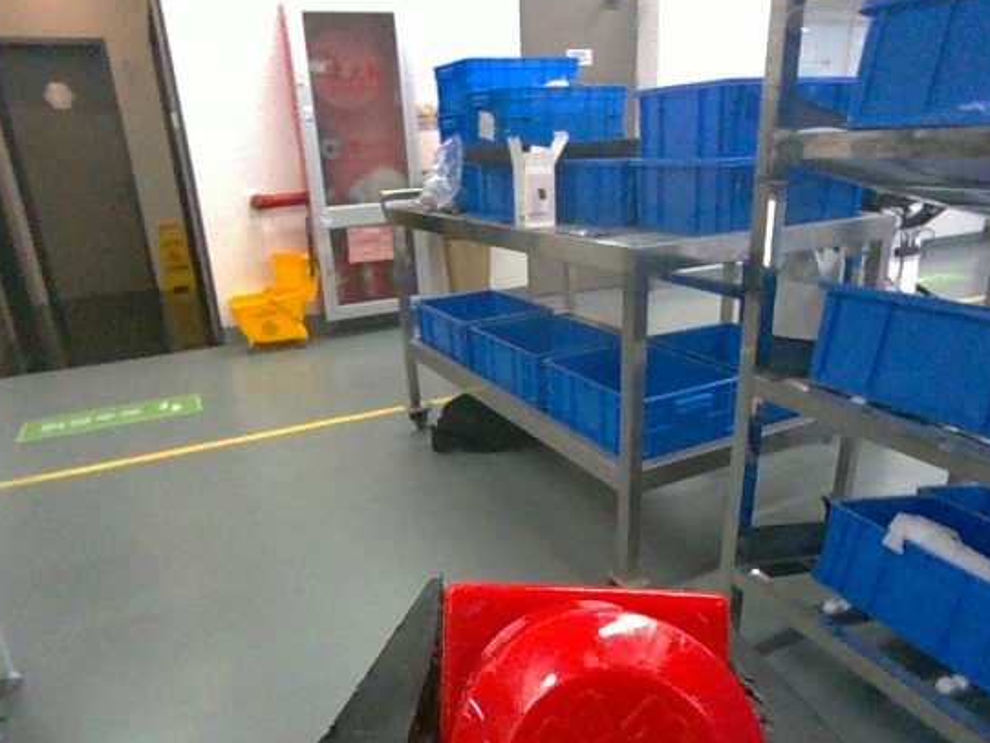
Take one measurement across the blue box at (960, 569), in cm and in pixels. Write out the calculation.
Real span: about 25.9 cm
Edge pixels: (925, 650), (983, 518)
Span in the image = sqrt((983 - 925)^2 + (650 - 518)^2) = 144 px
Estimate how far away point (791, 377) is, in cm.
134.1
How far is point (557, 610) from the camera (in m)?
0.078
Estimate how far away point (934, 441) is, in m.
1.082
